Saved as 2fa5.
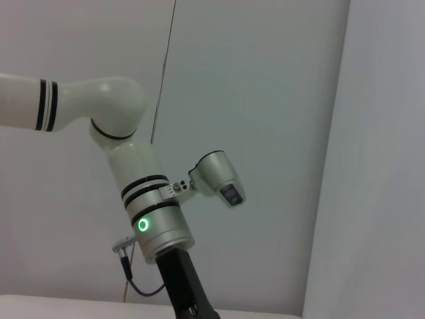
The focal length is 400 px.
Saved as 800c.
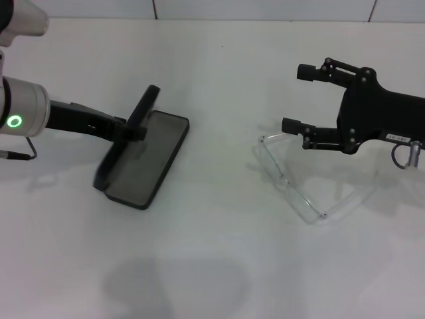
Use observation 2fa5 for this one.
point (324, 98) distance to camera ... 32.9 inches
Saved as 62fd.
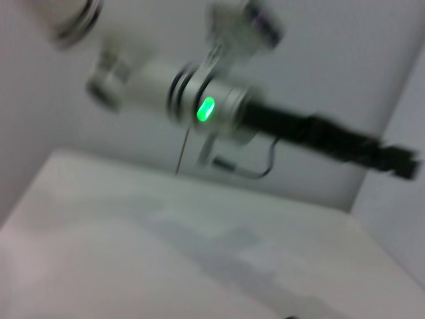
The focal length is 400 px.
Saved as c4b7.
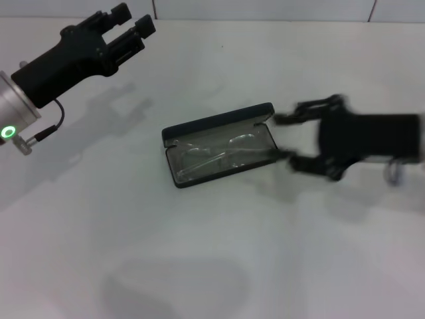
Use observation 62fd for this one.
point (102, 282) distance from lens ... 17.5 inches
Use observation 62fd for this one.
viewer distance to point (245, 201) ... 29.7 inches
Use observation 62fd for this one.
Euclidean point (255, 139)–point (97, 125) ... 11.3 inches
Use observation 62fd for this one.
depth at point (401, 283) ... 24.1 inches
